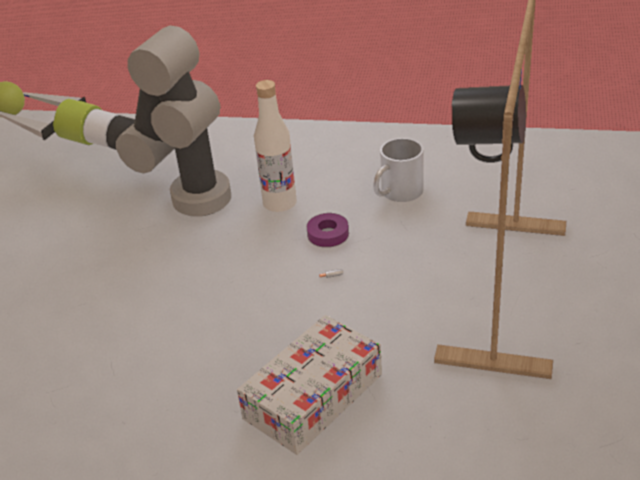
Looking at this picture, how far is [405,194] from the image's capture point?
1.579m

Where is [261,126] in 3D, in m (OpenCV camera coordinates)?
(-0.095, -0.185, 1.503)

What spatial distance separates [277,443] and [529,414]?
0.330 meters

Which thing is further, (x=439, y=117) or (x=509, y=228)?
(x=439, y=117)

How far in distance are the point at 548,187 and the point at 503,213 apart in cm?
51.6

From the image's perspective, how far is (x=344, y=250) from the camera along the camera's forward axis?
1.496m

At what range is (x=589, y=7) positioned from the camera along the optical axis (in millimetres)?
3768

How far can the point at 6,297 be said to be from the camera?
1.465 m

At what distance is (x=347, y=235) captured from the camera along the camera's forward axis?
4.974ft

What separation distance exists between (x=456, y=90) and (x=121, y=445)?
64.7 centimetres

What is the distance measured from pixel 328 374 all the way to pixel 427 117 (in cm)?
210.1

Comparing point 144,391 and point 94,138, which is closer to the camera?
point 144,391

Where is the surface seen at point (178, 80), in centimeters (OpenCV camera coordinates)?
(-22.6, -25.5, 147.1)

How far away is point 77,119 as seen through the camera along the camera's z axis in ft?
5.340

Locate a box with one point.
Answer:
(310, 383)

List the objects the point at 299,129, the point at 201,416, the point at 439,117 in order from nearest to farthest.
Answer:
the point at 201,416
the point at 299,129
the point at 439,117

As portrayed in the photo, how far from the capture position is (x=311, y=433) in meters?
1.183

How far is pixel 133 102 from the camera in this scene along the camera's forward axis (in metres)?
3.419
